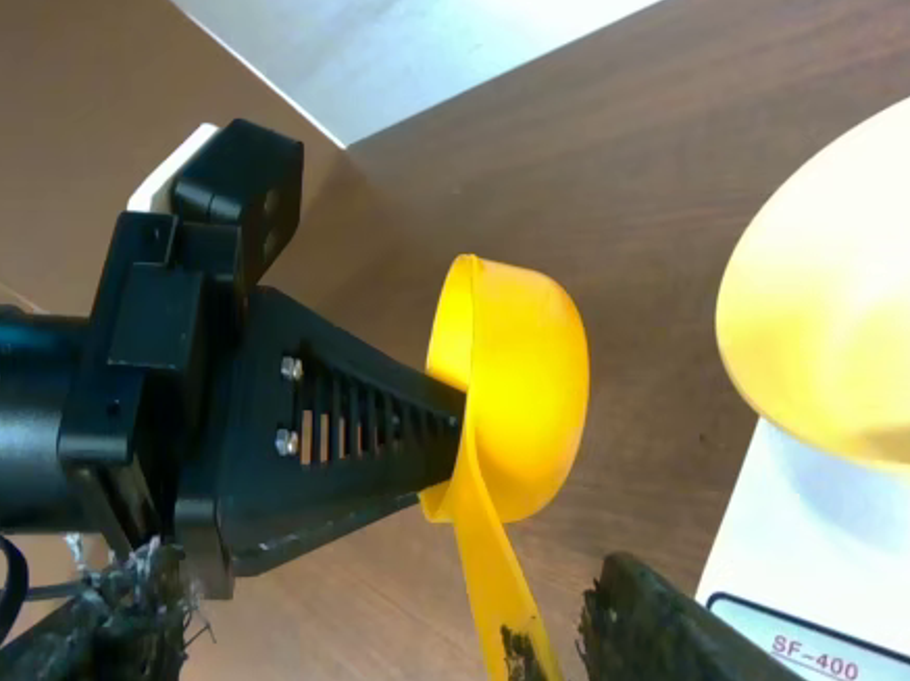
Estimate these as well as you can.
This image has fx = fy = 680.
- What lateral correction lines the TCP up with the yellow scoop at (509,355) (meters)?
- Just about 0.025 m right.
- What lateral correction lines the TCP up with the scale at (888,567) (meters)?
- Just about 0.136 m right.
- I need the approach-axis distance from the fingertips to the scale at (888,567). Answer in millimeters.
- Estimated 71 mm.
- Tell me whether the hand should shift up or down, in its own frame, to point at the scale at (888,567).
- Shift down.
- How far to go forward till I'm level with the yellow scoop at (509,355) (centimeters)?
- I'd say 6.4 cm.
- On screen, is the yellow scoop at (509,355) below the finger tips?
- No.
